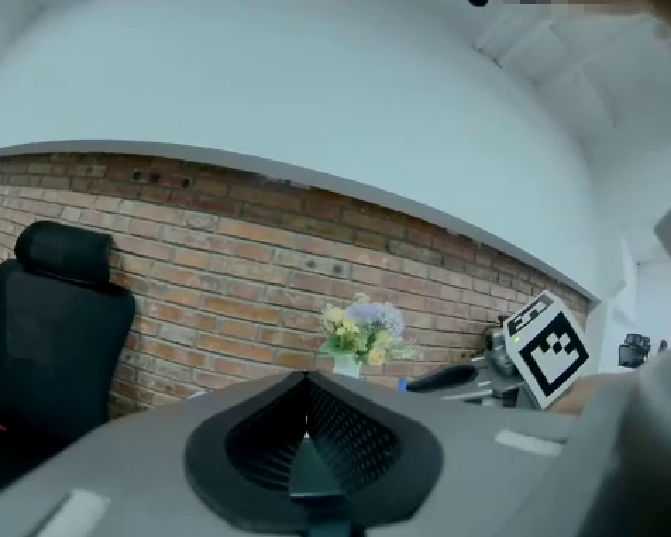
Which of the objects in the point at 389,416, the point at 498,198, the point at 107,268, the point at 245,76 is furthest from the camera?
the point at 498,198

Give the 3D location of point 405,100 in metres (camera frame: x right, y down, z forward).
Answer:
(0.260, -0.580, 0.625)

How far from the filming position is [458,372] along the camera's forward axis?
23.0 cm

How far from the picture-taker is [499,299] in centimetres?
88.0

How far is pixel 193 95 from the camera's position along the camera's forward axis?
42.4 centimetres

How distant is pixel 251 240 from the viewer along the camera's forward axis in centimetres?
58.7

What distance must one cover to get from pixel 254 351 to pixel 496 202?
99.8cm

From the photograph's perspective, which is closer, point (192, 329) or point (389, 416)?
point (389, 416)

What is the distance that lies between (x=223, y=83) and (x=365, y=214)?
0.607m

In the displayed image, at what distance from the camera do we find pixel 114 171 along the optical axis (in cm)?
45.6

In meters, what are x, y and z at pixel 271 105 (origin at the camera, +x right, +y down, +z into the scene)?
(-0.165, -0.460, 0.489)

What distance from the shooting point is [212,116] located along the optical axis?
1.441 ft

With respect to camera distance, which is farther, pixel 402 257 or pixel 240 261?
pixel 402 257

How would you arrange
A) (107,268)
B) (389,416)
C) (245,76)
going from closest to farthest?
(389,416) < (107,268) < (245,76)

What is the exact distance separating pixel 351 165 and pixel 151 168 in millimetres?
640

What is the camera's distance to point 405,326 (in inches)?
28.19

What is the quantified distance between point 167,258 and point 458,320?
3.438 feet

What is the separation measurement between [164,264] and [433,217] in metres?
0.859

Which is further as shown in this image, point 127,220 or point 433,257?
point 433,257

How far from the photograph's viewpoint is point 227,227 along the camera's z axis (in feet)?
1.865

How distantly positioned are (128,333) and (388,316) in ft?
2.443

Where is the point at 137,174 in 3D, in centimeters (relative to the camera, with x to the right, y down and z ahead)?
(-63.7, -31.7, 48.4)

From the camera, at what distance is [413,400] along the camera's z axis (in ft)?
0.255
